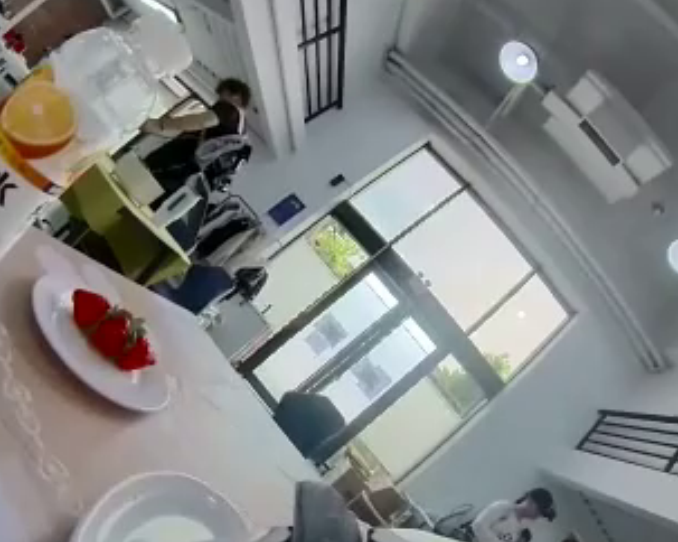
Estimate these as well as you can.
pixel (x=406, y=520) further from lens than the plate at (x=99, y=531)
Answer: Yep
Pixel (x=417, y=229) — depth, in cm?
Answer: 478.6 cm
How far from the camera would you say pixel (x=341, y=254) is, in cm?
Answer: 467.5 cm
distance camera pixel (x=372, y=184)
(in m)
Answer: 4.978 m
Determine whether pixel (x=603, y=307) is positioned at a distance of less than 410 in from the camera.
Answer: Yep
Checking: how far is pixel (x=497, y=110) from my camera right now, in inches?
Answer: 174.3 in
